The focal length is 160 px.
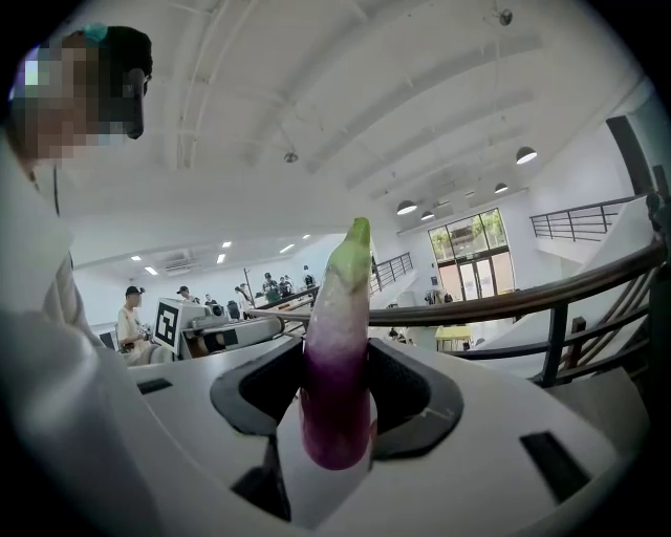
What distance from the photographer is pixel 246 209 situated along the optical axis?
216.5 cm

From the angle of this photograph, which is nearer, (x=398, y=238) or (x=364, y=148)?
(x=364, y=148)

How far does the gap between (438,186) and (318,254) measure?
4940 millimetres

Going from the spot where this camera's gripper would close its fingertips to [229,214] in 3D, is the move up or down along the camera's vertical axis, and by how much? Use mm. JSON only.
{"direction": "up", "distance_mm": 717}

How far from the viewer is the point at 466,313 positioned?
1.428 ft

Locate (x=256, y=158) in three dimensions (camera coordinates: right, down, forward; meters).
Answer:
(-1.325, -1.653, 2.125)

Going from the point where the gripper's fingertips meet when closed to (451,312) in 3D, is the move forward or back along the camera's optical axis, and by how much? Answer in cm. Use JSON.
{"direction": "forward", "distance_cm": 36.4}

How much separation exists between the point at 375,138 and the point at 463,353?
349.1cm

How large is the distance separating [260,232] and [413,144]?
11.823 ft

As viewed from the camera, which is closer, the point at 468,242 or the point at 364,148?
the point at 364,148

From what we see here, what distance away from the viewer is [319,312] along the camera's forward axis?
0.092 m

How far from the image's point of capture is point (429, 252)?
223.90 inches

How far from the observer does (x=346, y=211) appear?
154.84 inches

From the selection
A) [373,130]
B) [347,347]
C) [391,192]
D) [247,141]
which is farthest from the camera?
[391,192]

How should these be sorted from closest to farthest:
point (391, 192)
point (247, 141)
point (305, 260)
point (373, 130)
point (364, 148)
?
point (247, 141), point (373, 130), point (364, 148), point (391, 192), point (305, 260)

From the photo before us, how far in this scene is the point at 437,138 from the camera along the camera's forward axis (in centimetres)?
260.6

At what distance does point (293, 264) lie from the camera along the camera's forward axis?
18.803 ft

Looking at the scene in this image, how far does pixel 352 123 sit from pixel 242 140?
68.42 inches

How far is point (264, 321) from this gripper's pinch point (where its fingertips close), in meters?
0.114

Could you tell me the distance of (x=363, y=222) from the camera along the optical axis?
0.103 meters

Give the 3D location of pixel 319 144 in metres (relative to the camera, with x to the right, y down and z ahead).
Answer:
(-0.325, -2.044, 2.382)

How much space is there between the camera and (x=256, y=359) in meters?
0.062

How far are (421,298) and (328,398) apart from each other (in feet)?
22.482

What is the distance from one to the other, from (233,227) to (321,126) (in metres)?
2.005

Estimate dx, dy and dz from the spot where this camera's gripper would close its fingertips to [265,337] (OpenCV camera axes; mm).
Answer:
(-83, 43, 68)

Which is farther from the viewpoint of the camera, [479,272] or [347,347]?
[479,272]

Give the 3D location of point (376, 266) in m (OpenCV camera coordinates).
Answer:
(1.214, 0.204, 4.754)
